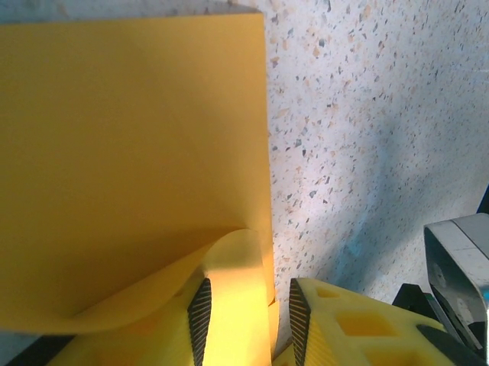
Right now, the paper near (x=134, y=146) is 5.7 cm from the gripper tips.
